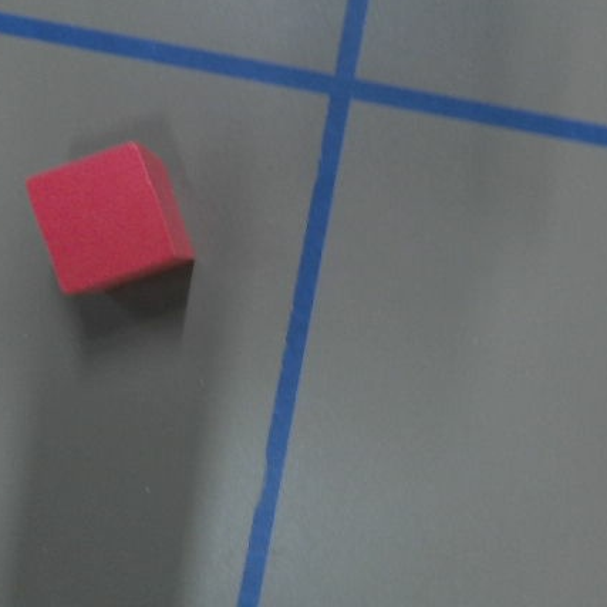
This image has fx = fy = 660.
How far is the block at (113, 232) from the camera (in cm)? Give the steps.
Actual size ≈ 5.4 cm
Endpoints: (88, 156), (130, 280)
Apparent size = √((130 − 88)² + (280 − 156)²) = 131 px
Depth = focal length × actual size / apparent size = 660 × 5.4 / 131 = 27.2 cm
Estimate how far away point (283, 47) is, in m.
0.321
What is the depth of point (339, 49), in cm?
32.2
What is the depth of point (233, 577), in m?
0.325
